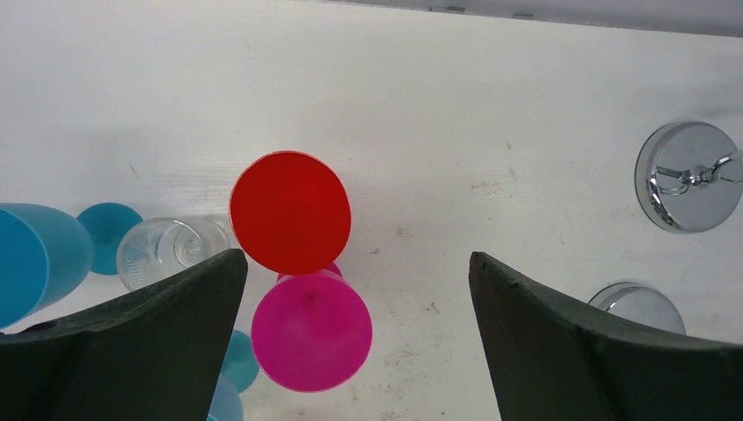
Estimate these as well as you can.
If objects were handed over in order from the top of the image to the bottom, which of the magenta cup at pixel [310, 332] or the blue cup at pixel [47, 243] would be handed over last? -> the magenta cup
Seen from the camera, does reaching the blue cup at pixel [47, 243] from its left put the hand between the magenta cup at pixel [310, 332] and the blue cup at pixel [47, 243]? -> no
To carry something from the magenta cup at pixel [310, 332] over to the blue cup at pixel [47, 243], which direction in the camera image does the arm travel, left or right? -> left
